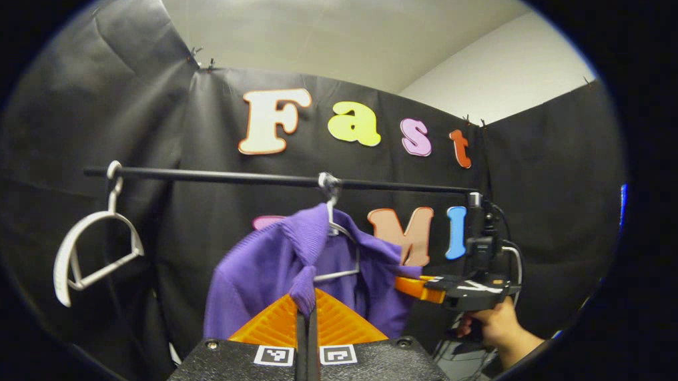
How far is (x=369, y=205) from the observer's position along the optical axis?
0.73 m

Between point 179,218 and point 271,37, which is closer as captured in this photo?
point 179,218

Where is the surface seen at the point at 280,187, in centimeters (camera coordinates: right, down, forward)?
(-18.7, -1.2, 66.7)

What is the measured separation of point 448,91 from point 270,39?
5.348 ft

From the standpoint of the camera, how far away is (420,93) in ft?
6.12

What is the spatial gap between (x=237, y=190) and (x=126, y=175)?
421 mm

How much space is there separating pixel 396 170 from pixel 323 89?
1.672 ft

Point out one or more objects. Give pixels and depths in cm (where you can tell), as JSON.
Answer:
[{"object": "black rail", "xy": [254, 178], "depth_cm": 29.7}, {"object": "white hanger", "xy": [341, 259]}]

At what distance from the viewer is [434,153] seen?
0.96 metres

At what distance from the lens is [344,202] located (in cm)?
70.7

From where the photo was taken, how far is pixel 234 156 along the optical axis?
65.2cm

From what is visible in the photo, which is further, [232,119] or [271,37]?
[271,37]

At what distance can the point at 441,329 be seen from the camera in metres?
0.78

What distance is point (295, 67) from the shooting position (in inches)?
68.37

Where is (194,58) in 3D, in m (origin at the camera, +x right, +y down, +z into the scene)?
(-0.572, -0.637, 0.567)

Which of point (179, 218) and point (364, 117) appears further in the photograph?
point (364, 117)

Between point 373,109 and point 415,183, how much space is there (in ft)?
1.35

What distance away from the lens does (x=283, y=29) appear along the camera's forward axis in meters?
1.23
